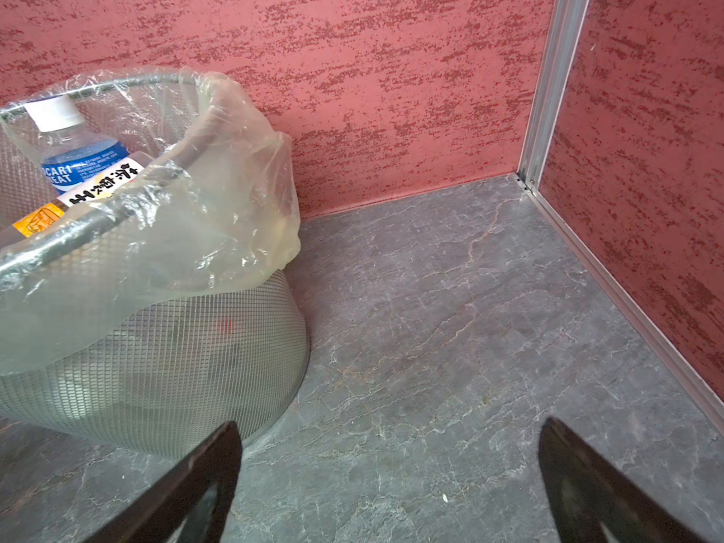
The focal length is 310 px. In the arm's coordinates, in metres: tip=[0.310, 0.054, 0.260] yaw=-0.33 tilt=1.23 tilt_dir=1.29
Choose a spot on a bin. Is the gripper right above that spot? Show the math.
Bin: at (168, 376)
Where the gripper would land: (426, 525)
Error right in the image ~ -0.168 m
Error up in the image ~ 0.069 m
Image right, in the arm's axes = (cos(yaw), sin(yaw)) = (cos(-0.33), sin(-0.33)) = (0.946, -0.324)
Image up, in the arm's axes = (-sin(yaw), cos(yaw)) = (0.324, 0.946)
Move = error right * image right + error up * image up = -0.168 * (0.946, -0.324) + 0.069 * (0.324, 0.946) = (-0.137, 0.120) m
Target = tip + move = (0.310, 0.054) + (-0.137, 0.120) = (0.173, 0.174) m
Length of the move = sqrt((-0.137)**2 + 0.120**2) = 0.182 m
Lined up (within 0.02 m)? 0.182 >= 0.02, so no
